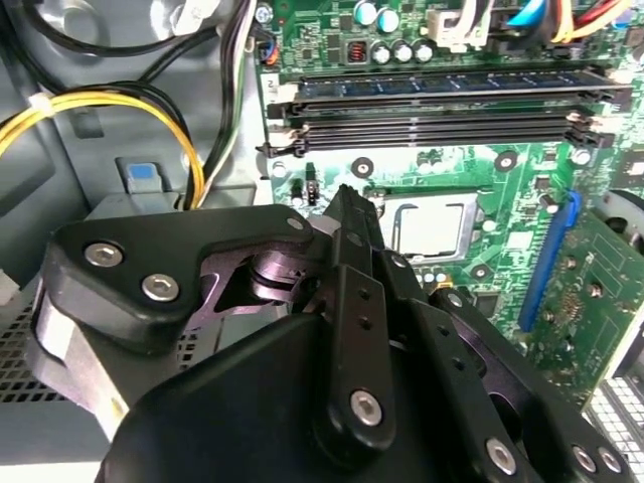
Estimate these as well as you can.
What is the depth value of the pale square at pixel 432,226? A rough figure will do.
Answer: It's roughly 0.23 metres from the lens.
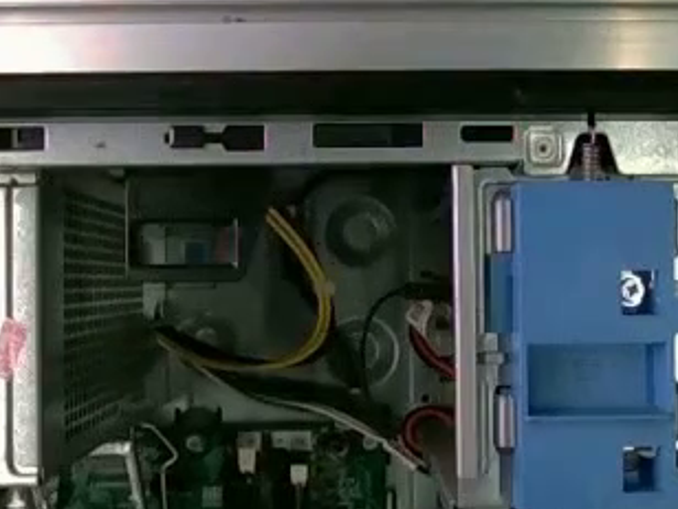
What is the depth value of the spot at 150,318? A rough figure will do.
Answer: It's roughly 0.35 metres from the lens.
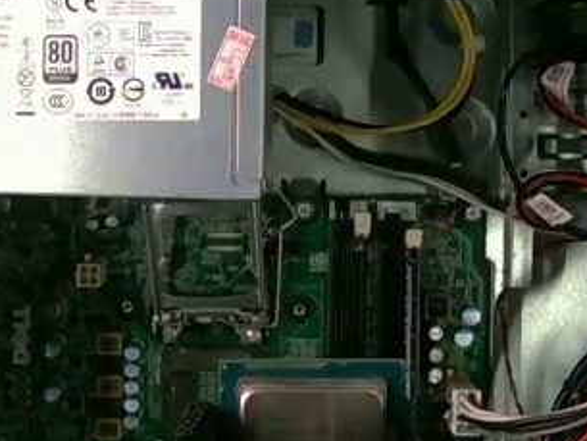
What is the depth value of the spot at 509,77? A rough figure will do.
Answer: It's roughly 0.33 metres from the lens.
